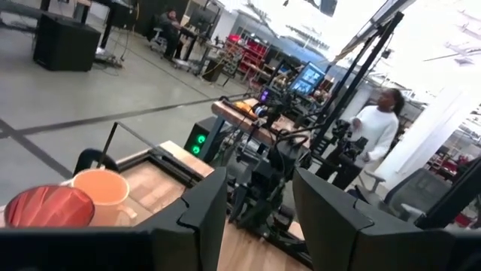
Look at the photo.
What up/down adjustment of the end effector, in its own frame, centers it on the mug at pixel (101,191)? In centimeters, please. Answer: 17.7 cm down.
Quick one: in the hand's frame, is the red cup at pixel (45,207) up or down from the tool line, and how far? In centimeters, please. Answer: 13.6 cm down.
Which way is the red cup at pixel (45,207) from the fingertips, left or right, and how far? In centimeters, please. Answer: 26.6 cm left.
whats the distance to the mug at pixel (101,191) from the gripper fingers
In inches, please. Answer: 16.1 in.
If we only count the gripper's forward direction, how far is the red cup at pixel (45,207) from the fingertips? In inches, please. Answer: 6.5 in.
